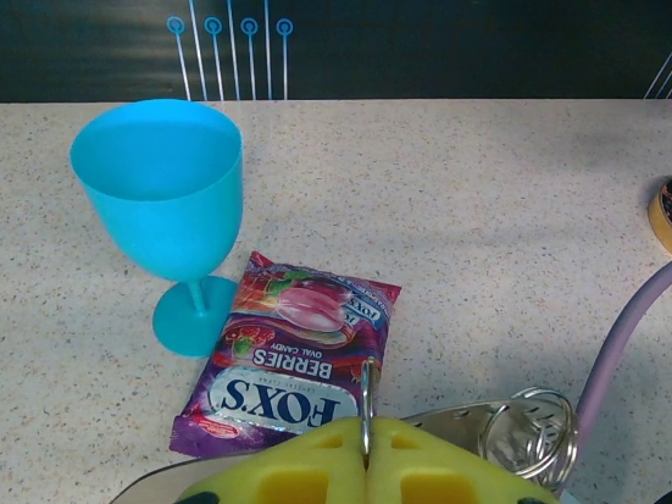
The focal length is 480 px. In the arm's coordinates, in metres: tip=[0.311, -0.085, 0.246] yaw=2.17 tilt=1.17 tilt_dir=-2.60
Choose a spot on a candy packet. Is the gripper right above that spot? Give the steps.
Candy packet: pixel (290, 369)
Spot straight below the gripper: below the picture
Offset right in the picture ~ -0.026 m
Offset up in the picture ~ 0.120 m
Picture right, in the arm's axes = (cos(yaw), sin(yaw)) = (cos(2.17), sin(2.17)) = (-0.564, 0.826)
Picture up, in the arm's axes = (-sin(yaw), cos(yaw)) = (-0.826, -0.564)
Move = offset right * picture right + offset up * picture up = -0.026 * (-0.564, 0.826) + 0.120 * (-0.826, -0.564) = (-0.084, -0.089) m
New position = tip + move = (0.311, -0.085) + (-0.084, -0.089) = (0.227, -0.174) m
Distance to move = sqrt((-0.084)**2 + (-0.089)**2) = 0.122 m
Lined up (within 0.02 m)? 0.122 >= 0.02, so no
